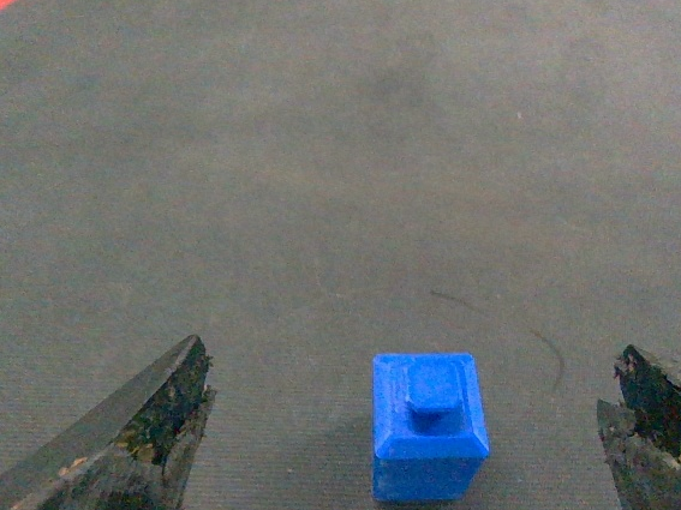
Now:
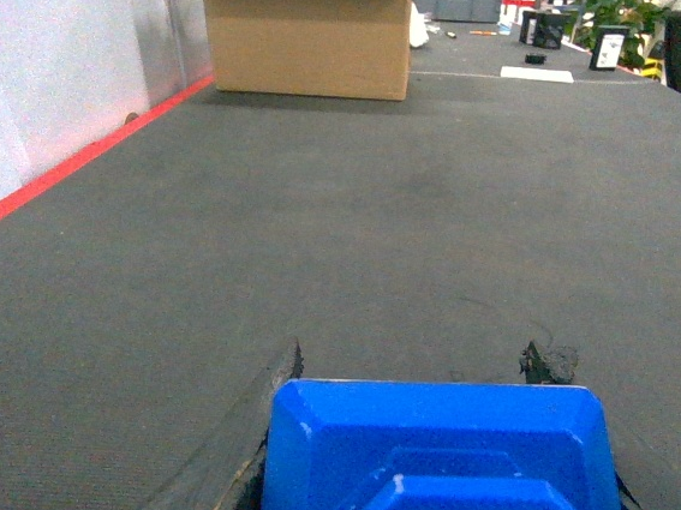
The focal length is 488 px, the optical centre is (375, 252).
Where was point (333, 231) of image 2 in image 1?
[258, 174]
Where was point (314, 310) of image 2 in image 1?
[215, 325]
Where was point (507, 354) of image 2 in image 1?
[495, 401]
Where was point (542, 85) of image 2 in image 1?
out of view
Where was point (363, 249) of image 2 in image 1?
[298, 205]
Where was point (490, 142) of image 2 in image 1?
[489, 10]
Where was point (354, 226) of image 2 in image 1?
[290, 164]
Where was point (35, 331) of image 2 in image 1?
out of view
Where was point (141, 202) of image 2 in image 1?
out of view
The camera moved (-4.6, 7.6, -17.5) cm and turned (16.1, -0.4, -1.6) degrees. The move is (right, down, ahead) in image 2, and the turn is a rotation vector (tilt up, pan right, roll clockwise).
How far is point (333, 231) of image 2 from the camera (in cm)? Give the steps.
Match in image 1: (258, 174)
Lens distortion: small
Corrected for the turn = (258, 174) rotated by (-16.1, 0.4, 1.6) degrees = (263, 309)
Disparity in y = 309 - 231 = 78 px
Pixels from centre = 309 - 252 = 57 px
Depth = (focal length * move down - pixels from centre * move ahead) / disparity = (488 * 7.6 - 57 * (-17.5)) / 78 = (3708.8 - (-997.5)) / 78 = 4706.3 / 78 = 60.3 cm
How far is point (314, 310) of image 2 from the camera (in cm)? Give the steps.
Match in image 1: (215, 325)
Lens distortion: small
Corrected for the turn = (215, 325) rotated by (-16.1, 0.4, 1.6) degrees = (201, 470)
Disparity in y = 470 - 310 = 160 px
Pixels from centre = 470 - 252 = 218 px
Depth = (focal length * move down - pixels from centre * move ahead) / disparity = (488 * 7.6 - 218 * (-17.5)) / 160 = (3708.8 - (-3815)) / 160 = 7523.8 / 160 = 47.0 cm
